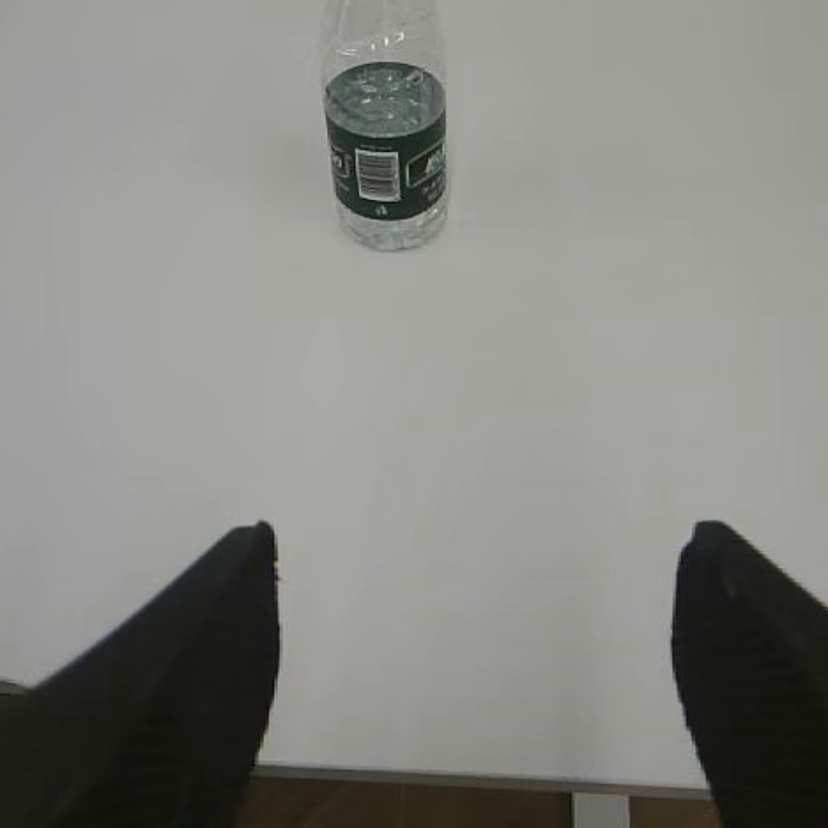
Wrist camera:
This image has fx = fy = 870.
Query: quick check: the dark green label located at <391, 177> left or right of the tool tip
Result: left
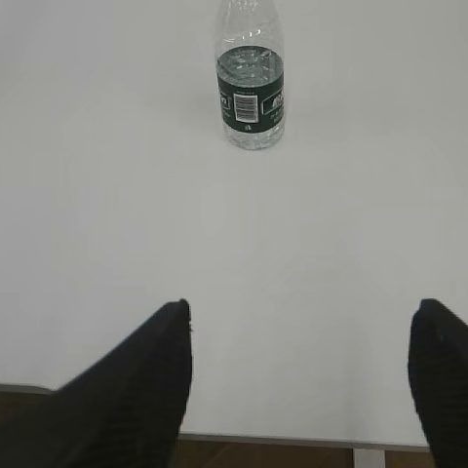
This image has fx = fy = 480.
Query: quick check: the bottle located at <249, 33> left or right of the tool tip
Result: left
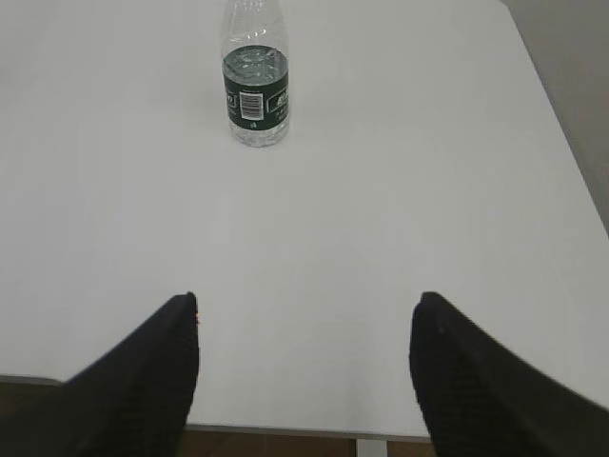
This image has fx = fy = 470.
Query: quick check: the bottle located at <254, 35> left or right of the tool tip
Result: left
